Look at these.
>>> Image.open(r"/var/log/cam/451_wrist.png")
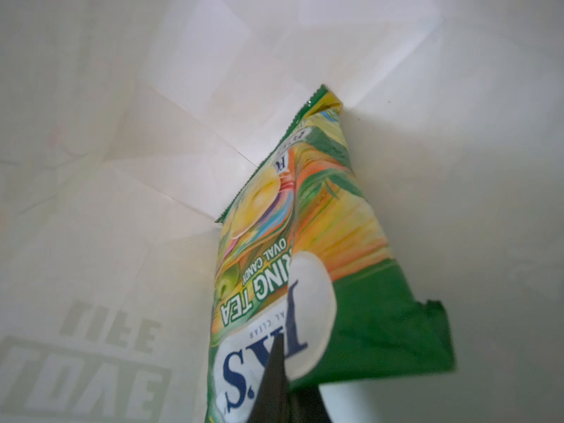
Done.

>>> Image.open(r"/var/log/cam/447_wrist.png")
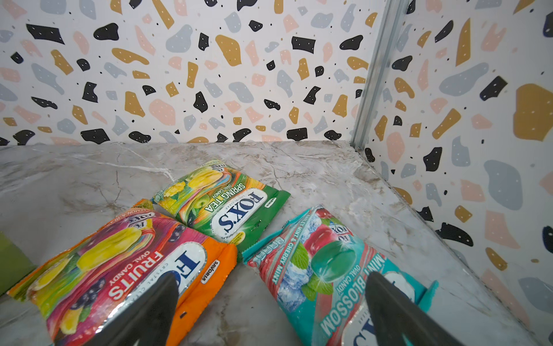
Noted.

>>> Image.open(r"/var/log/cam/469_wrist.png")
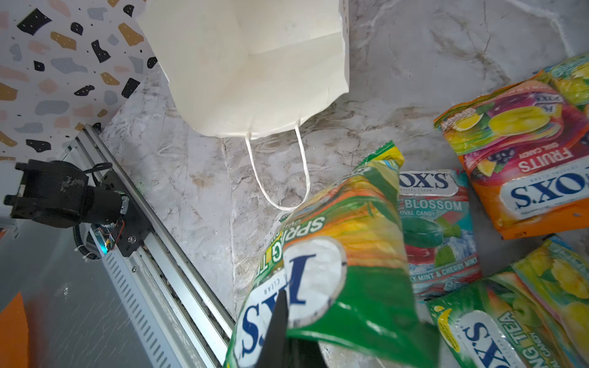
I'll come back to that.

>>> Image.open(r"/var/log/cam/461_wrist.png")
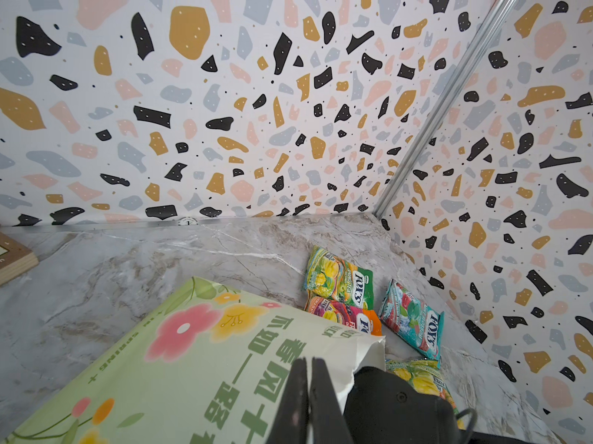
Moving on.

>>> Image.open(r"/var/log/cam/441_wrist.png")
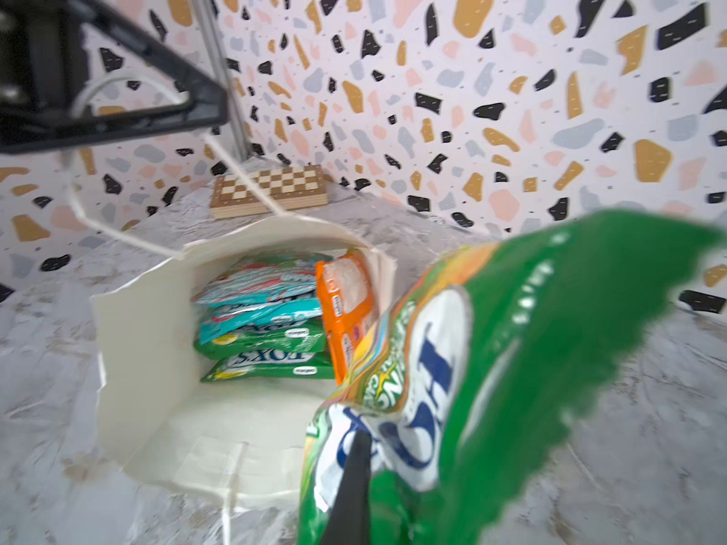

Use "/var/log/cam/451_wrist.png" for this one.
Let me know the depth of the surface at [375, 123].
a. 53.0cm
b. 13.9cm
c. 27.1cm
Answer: b
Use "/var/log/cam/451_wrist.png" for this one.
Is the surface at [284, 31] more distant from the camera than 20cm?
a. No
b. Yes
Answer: a
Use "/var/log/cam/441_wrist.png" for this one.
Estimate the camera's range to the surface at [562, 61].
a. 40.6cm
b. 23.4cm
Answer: a
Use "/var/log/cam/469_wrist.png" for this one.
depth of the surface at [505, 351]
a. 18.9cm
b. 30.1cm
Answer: a
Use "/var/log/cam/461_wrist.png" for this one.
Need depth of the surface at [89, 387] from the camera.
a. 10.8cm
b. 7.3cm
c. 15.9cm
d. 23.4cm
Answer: d
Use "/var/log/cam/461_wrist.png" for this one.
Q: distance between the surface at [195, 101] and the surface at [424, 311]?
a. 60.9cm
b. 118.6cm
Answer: a
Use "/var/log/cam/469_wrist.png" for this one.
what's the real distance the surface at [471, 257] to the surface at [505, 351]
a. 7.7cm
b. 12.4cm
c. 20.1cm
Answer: a
